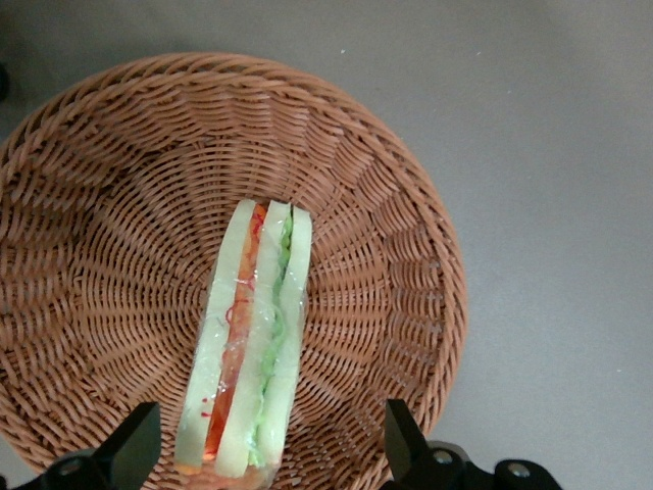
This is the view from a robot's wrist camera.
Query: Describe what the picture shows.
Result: A wrapped sandwich with layers of white bread and red and green fillings lies in a round brown wicker basket on a grey surface, with black gripper fingers at the bottom edge.
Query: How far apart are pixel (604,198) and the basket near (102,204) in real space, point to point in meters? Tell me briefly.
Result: About 0.345 meters.
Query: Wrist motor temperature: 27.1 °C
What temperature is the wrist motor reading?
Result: 27.1 °C
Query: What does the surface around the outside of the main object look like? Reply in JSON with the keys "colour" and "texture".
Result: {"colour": "grey", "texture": "smooth"}
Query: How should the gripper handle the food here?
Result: Grip it gently, without squashing it.
